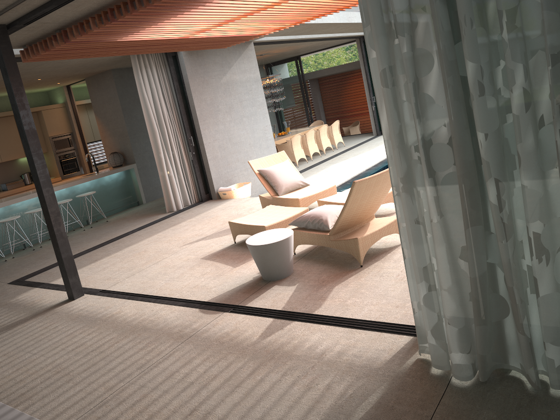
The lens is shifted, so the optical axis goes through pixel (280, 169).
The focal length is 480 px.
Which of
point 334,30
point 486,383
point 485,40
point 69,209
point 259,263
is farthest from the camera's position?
point 334,30

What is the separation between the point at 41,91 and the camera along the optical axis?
453 inches

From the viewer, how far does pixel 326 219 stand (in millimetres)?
4823

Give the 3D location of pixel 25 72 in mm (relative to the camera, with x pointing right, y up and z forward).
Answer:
(-4302, 1639, 8167)

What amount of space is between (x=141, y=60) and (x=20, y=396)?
634 centimetres

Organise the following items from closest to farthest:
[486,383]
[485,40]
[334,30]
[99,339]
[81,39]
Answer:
[485,40] → [486,383] → [99,339] → [81,39] → [334,30]

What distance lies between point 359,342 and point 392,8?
2.08 metres

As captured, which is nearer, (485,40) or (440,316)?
(485,40)

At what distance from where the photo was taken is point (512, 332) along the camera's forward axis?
250 centimetres

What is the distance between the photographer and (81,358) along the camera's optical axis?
3.81m

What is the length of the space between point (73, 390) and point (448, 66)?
3191 mm

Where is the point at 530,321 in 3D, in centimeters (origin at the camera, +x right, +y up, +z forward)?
(127, -77, 244)

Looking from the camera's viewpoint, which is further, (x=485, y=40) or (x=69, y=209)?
(x=69, y=209)

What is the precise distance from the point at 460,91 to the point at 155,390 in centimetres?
259

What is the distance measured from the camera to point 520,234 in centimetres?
239

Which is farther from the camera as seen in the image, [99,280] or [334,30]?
[334,30]

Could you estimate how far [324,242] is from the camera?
15.6ft

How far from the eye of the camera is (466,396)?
2453 millimetres

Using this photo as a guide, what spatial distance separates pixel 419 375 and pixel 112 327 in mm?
2766

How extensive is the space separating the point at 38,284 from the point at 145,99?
378cm

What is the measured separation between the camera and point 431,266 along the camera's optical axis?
2600mm

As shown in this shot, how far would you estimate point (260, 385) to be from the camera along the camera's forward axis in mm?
2927

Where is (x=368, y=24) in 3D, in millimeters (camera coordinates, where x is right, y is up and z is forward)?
(465, 762, 2547)
